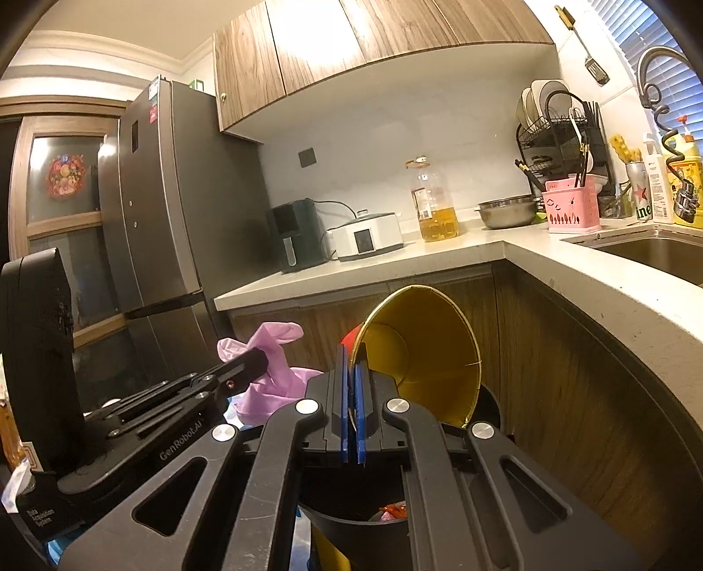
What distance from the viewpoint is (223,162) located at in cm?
105.5

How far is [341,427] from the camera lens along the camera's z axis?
0.256 ft

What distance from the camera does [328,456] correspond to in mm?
69

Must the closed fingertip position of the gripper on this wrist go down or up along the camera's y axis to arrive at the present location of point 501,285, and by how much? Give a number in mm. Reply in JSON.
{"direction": "up", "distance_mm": 41}

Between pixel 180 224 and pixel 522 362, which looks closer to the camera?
pixel 522 362

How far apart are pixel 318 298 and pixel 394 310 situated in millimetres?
689

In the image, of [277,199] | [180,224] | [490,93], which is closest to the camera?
[180,224]

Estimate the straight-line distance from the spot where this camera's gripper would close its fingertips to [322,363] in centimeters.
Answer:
78.7

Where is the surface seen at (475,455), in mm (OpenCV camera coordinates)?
(35, 47, 59)

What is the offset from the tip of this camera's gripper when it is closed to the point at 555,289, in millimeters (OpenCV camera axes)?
(300, -34, 185)

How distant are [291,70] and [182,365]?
1313 mm

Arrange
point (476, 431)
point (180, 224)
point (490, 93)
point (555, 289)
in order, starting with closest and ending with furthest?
point (476, 431) < point (555, 289) < point (180, 224) < point (490, 93)

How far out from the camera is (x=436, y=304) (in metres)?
0.141

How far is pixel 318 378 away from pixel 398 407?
1.37 inches

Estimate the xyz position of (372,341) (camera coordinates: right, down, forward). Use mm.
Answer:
(13, 31, 156)

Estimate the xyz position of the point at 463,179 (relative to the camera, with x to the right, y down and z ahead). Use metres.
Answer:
(0.518, -0.491, 1.095)

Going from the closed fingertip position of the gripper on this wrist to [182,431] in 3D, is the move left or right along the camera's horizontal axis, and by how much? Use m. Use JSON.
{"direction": "left", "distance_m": 0.063}

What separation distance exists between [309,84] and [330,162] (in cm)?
45.1

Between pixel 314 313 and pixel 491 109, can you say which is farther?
pixel 491 109

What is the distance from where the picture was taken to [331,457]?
70 mm

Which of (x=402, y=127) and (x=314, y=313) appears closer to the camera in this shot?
(x=314, y=313)

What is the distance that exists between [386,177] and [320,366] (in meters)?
0.883

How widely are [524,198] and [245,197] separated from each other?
1.218 metres

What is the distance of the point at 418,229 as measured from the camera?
3.953 feet

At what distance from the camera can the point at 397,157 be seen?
115.6 centimetres

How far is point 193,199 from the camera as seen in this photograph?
88.0 centimetres

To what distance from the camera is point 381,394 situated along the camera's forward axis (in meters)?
0.093
